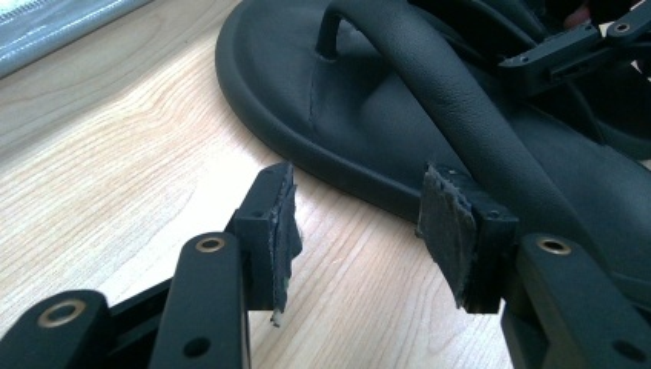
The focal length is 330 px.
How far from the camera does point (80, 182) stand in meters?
0.146

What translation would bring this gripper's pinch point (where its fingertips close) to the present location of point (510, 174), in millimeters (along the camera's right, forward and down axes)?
(57, 6, -11)

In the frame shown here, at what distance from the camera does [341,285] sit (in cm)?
15.1

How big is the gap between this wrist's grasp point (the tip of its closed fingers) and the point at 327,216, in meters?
0.052

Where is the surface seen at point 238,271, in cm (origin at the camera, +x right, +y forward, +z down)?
(-1.7, 6.5, 1.7)

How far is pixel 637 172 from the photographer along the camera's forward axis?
0.579 ft

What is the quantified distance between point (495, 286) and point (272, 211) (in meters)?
0.056

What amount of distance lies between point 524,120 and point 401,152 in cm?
7.8

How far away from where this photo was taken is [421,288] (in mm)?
159

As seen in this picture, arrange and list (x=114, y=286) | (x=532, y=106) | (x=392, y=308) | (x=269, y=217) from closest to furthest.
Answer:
(x=269, y=217) < (x=114, y=286) < (x=392, y=308) < (x=532, y=106)

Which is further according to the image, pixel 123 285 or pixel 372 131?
pixel 372 131

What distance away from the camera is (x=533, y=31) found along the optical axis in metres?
0.190

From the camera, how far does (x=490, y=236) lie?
74 mm

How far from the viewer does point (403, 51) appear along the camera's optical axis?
0.142 metres

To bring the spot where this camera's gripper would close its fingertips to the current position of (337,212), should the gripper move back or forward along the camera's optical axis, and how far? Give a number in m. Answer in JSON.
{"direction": "forward", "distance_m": 0.052}

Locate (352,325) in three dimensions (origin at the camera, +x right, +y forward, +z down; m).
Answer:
(0.012, 0.145, 0.061)

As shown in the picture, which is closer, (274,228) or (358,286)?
(274,228)

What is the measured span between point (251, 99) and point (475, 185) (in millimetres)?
113

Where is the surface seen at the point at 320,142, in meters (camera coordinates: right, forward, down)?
(-0.003, 0.160, -0.020)

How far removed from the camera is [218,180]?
160mm

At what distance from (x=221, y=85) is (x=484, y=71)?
0.155 metres

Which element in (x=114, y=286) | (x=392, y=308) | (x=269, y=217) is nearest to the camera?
(x=269, y=217)

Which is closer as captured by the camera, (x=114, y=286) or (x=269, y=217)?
(x=269, y=217)

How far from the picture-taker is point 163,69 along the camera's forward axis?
0.180 m

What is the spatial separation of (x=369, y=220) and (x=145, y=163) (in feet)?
0.363

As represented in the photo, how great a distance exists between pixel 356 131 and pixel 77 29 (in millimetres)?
157

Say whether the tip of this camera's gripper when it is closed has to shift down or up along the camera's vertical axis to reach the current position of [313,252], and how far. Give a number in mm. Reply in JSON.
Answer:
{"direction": "down", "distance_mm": 24}
